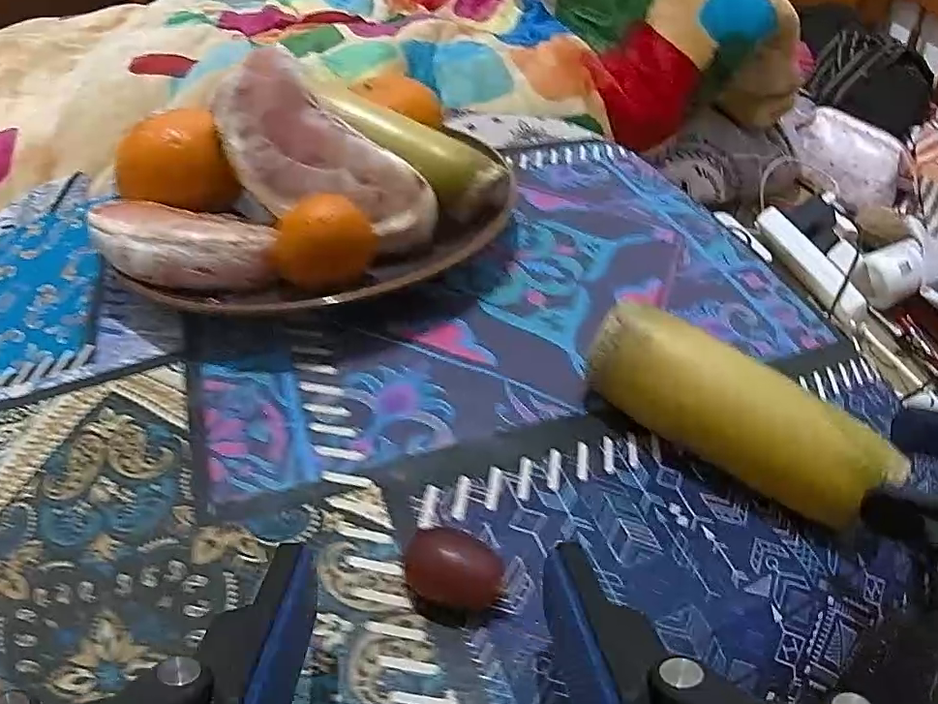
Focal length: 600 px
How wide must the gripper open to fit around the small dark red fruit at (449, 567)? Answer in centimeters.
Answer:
2.5cm
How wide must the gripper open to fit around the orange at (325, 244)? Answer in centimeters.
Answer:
3.6cm
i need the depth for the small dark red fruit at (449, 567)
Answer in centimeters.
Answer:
14.0cm
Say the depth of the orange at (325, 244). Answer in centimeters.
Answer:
20.2cm
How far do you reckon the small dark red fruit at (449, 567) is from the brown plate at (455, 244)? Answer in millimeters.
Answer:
139mm
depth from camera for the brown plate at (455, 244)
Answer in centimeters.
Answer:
23.3cm
